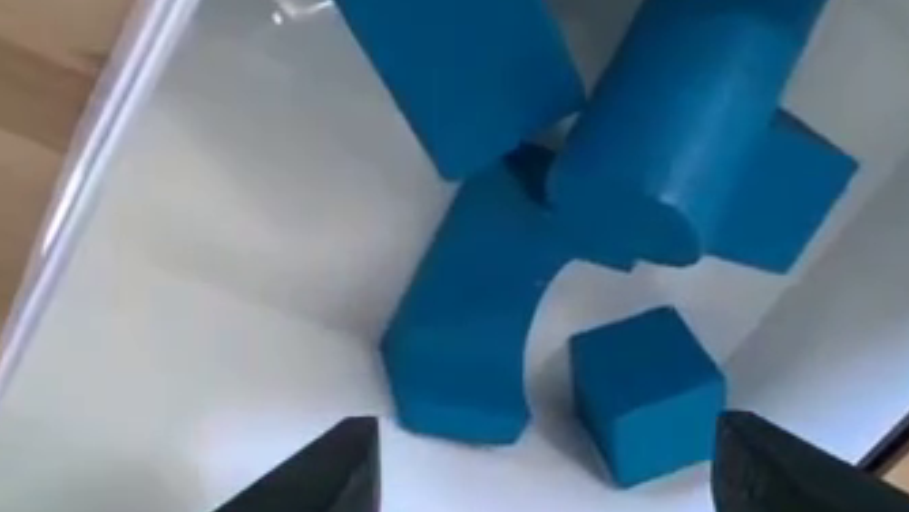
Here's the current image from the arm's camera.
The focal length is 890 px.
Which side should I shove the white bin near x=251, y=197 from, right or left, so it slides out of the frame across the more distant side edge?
Left
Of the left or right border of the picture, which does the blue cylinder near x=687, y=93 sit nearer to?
Right
